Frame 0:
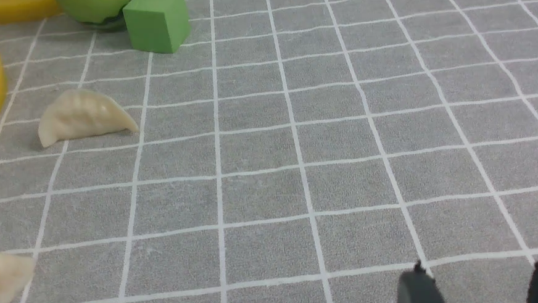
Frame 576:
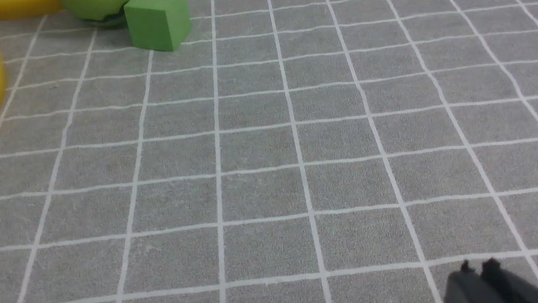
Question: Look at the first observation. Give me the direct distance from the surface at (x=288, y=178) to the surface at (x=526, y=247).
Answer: Approx. 12.5 centimetres.

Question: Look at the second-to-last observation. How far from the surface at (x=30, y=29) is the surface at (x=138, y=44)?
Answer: Approx. 10.9 centimetres.

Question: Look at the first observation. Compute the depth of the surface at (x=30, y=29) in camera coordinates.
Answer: Approx. 47.3 centimetres.

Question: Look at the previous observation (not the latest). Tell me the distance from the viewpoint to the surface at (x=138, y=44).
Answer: Approx. 43.3 centimetres.

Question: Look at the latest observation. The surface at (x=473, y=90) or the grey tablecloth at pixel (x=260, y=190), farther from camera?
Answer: The surface at (x=473, y=90).

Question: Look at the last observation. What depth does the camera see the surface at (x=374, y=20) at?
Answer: Approx. 44.6 centimetres.

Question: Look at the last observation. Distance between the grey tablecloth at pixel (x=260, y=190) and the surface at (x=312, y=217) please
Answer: Approx. 3.5 centimetres.

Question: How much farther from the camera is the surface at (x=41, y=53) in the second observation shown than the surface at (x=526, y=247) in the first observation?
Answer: 16.9 centimetres.

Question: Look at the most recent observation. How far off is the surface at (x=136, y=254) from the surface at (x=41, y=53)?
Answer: Approx. 22.9 centimetres.

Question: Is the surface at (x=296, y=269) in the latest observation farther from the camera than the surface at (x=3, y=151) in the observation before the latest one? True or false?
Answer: False.

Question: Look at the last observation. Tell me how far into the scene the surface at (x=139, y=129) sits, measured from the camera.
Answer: Approx. 35.9 centimetres.

